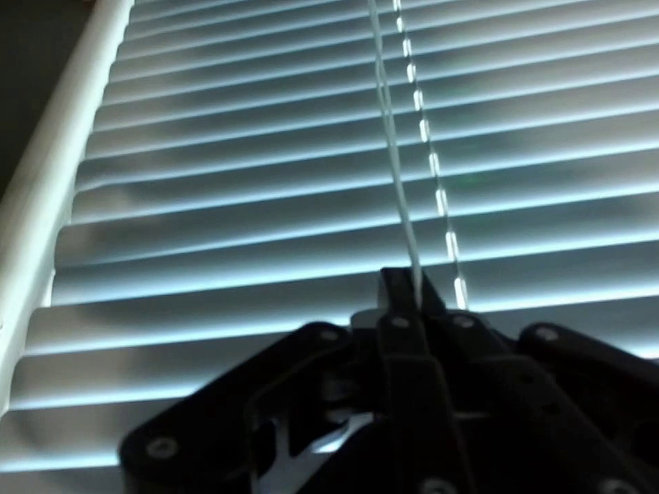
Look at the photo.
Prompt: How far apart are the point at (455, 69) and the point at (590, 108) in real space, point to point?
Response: approx. 0.083 m

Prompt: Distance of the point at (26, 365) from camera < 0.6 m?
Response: yes

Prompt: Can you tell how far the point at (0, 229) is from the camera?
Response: approx. 0.284 m

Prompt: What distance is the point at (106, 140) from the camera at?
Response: approx. 0.338 m

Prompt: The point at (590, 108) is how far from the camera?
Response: approx. 0.290 m

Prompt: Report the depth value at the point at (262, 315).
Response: approx. 0.243 m

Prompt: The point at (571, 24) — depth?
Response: approx. 0.336 m

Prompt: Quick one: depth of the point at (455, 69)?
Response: approx. 0.327 m

